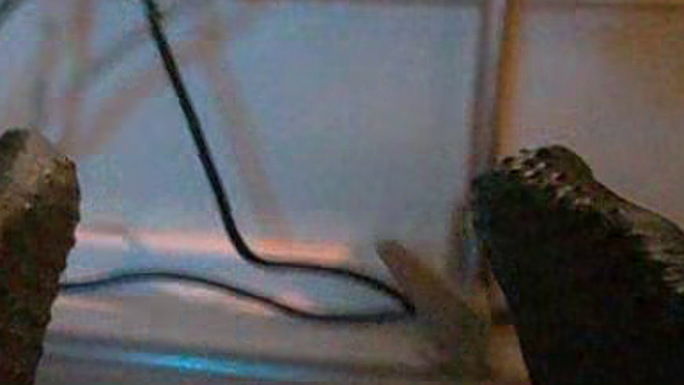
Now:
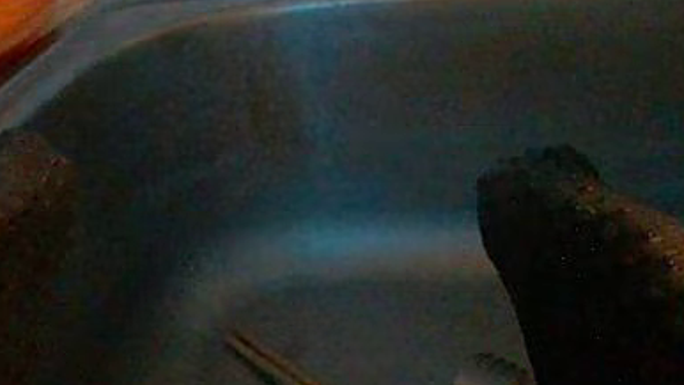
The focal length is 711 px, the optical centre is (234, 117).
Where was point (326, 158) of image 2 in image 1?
out of view
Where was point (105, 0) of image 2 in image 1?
hidden
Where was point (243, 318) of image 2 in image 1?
out of view
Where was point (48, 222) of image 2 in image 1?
on the gripper
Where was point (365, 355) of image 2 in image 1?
out of view
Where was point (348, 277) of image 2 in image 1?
out of view
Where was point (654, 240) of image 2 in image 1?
on the gripper
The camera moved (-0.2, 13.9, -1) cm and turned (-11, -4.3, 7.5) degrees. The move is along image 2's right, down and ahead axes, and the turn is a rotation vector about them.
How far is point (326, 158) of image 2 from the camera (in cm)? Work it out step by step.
Match in image 1: out of view, so can't triangulate
Depth ≈ 44.2 cm
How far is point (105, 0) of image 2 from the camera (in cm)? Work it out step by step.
Match in image 1: hidden, so can't triangulate
Depth ≈ 45.1 cm
